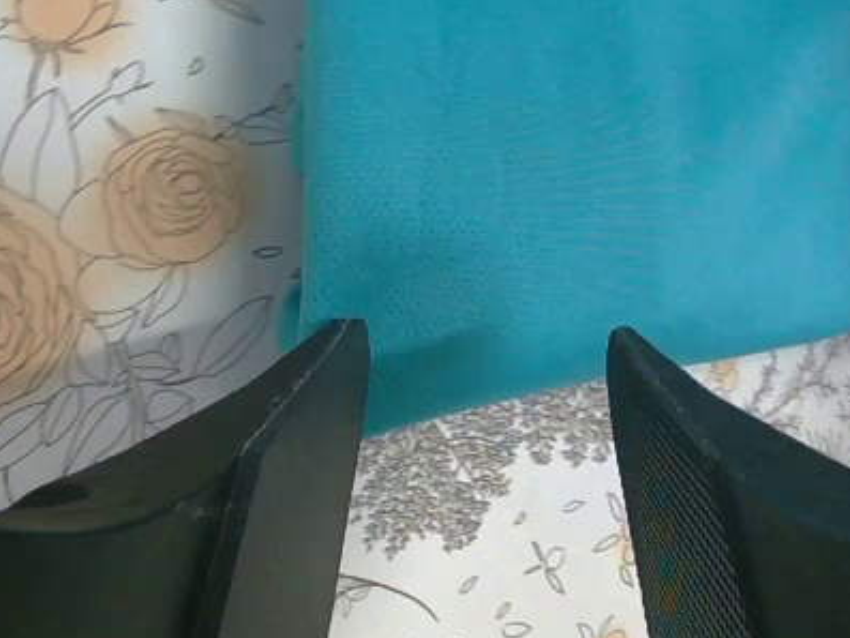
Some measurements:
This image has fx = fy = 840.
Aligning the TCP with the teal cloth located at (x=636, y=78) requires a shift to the right.
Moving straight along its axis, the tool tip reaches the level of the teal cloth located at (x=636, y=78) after 0.08 m.
